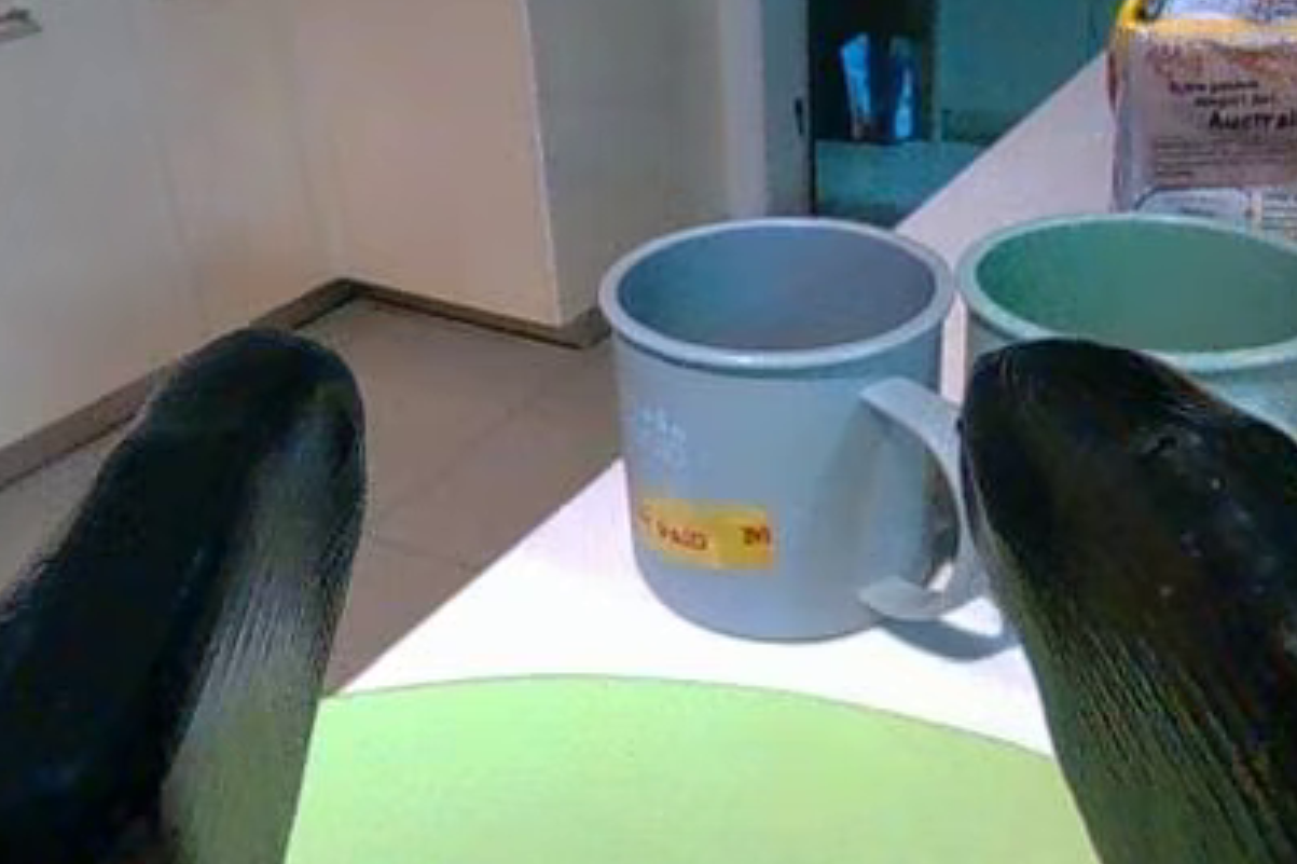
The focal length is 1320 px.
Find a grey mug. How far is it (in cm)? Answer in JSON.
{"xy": [777, 422], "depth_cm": 28.4}
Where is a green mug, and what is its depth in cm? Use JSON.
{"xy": [1166, 312], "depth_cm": 32.8}
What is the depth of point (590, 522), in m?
0.369
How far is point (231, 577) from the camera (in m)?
0.069
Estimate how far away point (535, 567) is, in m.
0.353
